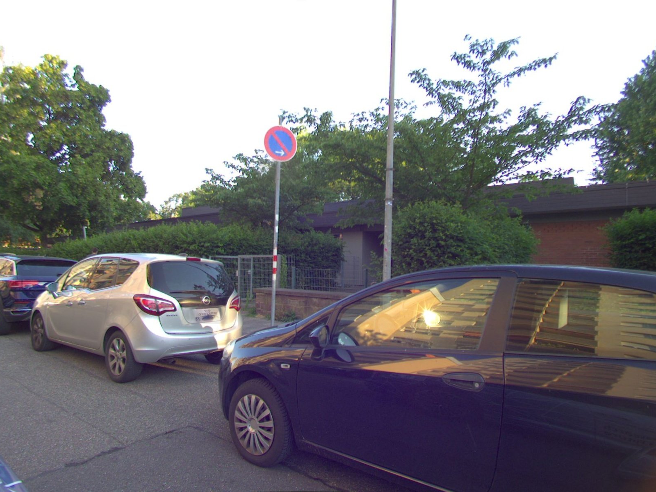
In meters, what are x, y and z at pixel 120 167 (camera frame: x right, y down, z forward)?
(-12.76, -4.73, 24.42)

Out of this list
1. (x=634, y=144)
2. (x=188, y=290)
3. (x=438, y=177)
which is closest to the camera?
(x=188, y=290)

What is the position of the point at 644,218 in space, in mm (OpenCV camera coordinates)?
(8606, -721, 11672)

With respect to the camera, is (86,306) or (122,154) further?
(122,154)

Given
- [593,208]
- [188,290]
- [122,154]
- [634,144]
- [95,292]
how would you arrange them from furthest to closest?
[634,144] > [122,154] > [593,208] > [95,292] > [188,290]

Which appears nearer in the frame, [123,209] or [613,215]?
[613,215]

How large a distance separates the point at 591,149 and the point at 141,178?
148 ft

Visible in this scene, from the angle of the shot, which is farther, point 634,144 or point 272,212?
point 634,144

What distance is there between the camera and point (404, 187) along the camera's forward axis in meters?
13.1

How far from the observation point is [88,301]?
5.16m

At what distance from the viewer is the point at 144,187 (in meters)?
28.0

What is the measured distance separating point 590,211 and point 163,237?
14.9 m

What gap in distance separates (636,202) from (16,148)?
30.0 metres

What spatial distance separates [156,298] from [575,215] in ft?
50.9

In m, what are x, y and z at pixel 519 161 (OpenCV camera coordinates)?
(4.48, -1.93, 9.90)

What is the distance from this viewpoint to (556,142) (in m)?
10.8

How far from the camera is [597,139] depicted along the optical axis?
10.6 meters

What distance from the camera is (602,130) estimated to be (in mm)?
9742

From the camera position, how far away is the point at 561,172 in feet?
35.4

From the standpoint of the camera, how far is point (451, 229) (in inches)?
311

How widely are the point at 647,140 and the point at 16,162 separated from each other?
158 ft

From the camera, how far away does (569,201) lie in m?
14.6

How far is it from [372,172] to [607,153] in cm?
4443
